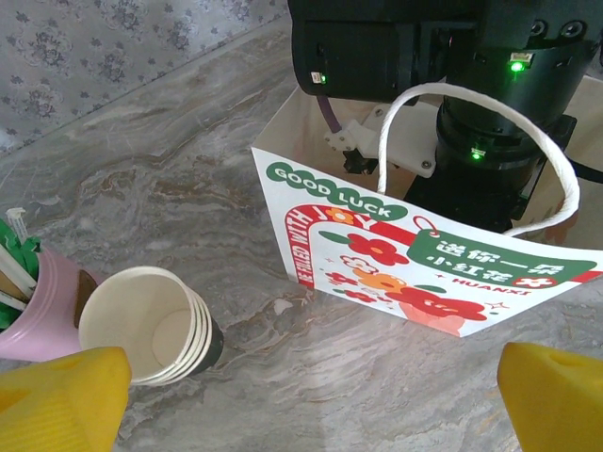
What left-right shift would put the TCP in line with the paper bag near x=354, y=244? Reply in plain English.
Just about 3 centimeters to the right.
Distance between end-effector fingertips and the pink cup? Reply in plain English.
About 33 centimeters.
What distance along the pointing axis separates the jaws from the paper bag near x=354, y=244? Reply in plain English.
The paper bag near x=354, y=244 is 18 centimeters ahead.
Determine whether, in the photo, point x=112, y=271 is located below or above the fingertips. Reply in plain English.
Point x=112, y=271 appears above the fingertips in the photo.
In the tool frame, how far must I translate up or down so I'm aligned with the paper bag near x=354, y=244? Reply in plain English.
It's 6 centimeters down in the gripper's frame.
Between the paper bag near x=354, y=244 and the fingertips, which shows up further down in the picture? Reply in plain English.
In the picture, the fingertips appear further down.
